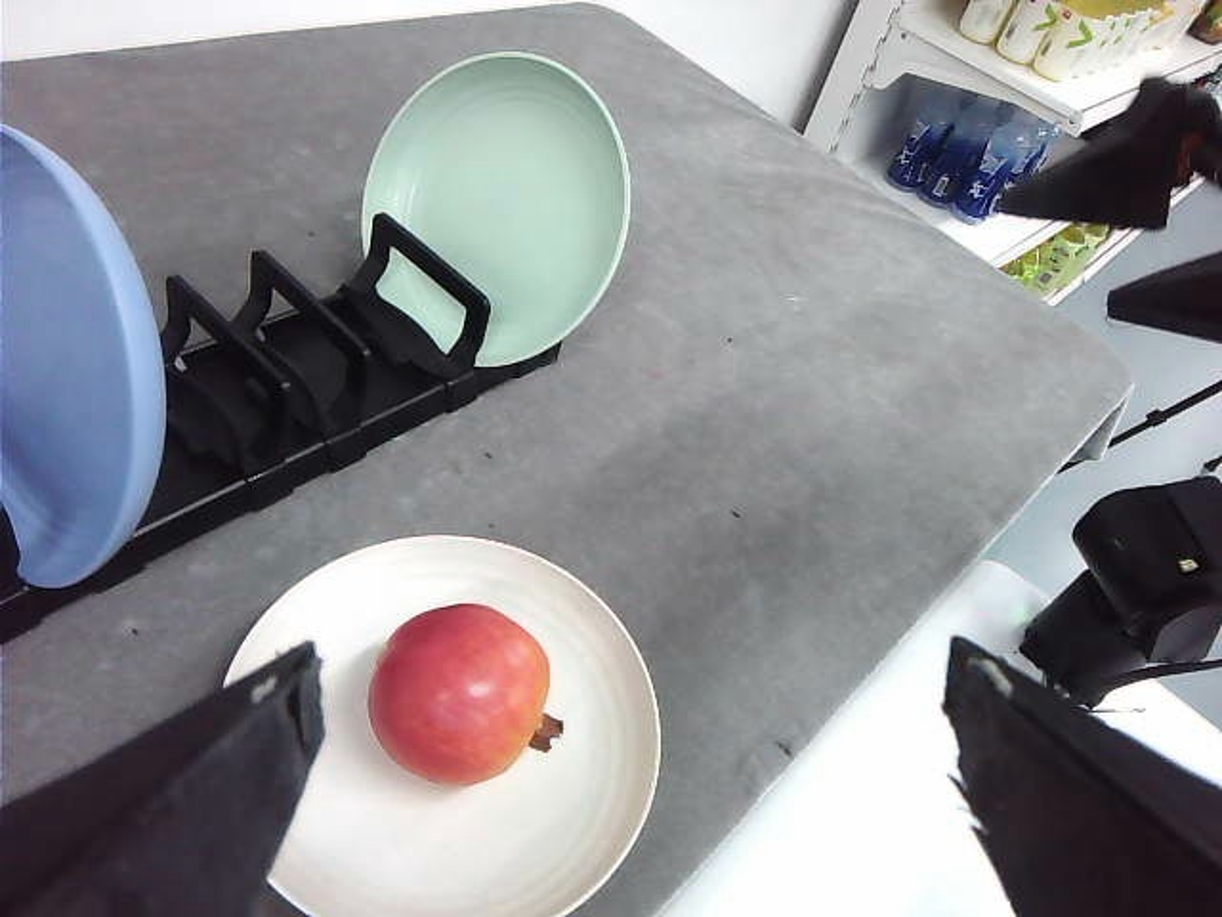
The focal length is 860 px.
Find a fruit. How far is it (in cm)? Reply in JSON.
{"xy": [461, 694], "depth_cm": 37.7}
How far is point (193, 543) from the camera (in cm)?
46.0
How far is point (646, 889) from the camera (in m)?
0.408
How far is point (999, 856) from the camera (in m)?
0.108
